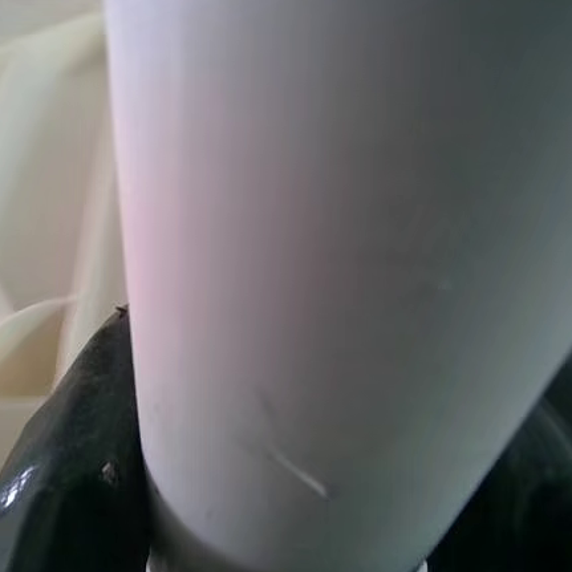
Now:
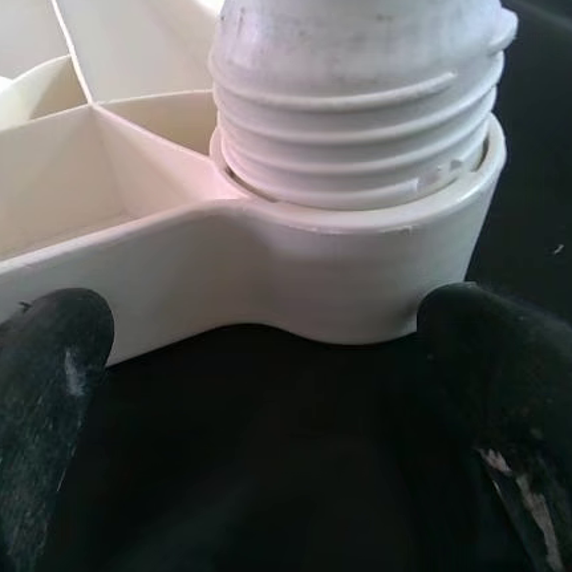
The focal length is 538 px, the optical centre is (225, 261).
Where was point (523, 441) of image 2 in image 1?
on the gripper
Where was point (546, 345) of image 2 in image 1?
on the gripper
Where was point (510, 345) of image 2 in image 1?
on the gripper
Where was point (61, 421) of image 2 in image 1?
on the gripper
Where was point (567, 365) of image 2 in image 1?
on the gripper
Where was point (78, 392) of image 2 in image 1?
on the gripper
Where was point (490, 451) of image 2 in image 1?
on the gripper
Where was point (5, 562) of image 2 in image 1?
on the gripper
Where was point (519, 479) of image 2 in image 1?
on the gripper
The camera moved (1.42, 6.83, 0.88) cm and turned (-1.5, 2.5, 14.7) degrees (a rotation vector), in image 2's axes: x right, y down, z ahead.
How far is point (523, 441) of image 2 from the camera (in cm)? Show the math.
In image 1: it moves with the camera, so can't triangulate
Estimated depth ≈ 6.9 cm
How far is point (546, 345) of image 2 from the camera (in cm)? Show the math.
In image 1: it moves with the camera, so can't triangulate
Estimated depth ≈ 6.8 cm
